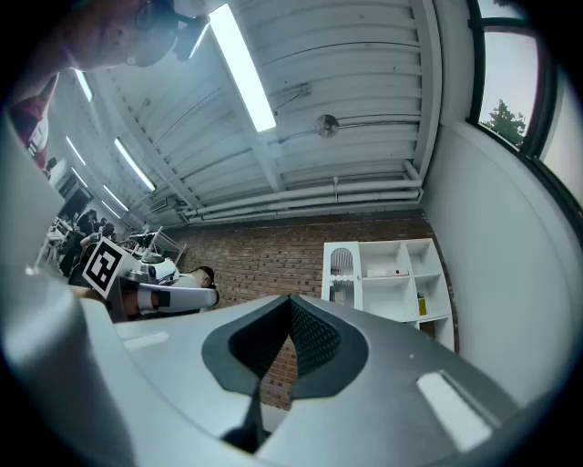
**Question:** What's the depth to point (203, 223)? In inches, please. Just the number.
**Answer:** 105

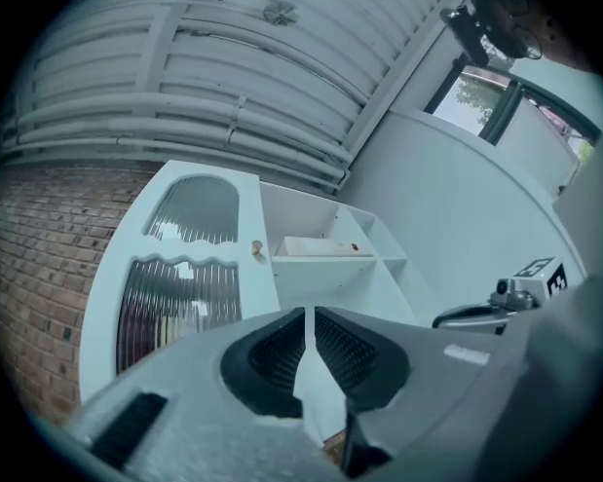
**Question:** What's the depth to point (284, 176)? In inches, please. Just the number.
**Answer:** 47

